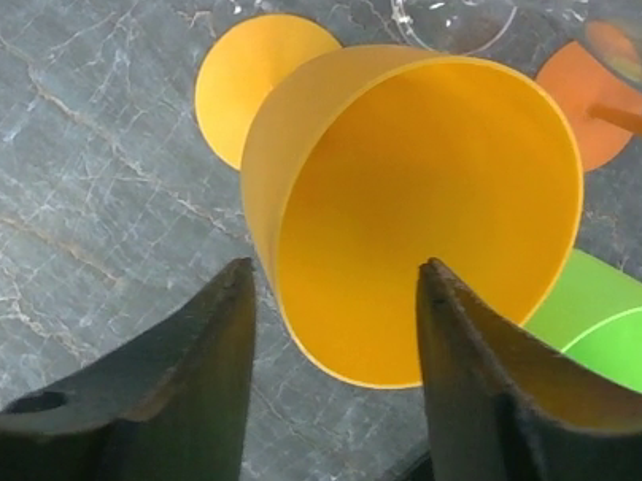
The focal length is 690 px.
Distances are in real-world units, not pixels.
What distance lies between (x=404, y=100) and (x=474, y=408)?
6.32 inches

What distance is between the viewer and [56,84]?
0.918 ft

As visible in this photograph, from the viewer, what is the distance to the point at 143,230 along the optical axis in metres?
0.315

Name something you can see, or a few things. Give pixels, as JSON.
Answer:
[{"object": "yellow glass", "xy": [410, 207]}]

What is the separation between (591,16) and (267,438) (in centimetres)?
27.1

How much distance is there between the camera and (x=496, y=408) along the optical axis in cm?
7.1

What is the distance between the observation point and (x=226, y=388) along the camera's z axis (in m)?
0.106

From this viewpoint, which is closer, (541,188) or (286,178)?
(286,178)

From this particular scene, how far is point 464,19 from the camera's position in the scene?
32.0 cm

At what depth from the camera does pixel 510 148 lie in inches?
7.56

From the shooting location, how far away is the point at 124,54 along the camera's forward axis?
0.283m

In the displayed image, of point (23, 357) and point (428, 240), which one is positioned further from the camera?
point (23, 357)

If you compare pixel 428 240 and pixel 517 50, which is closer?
pixel 428 240

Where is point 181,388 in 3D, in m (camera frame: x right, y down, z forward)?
(-0.016, 0.017, 0.081)

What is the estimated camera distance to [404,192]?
23.0 centimetres

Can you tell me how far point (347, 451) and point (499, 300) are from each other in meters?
0.235

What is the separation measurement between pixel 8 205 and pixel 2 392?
0.301 feet

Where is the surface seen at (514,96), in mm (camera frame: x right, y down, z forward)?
(48, -36, 167)
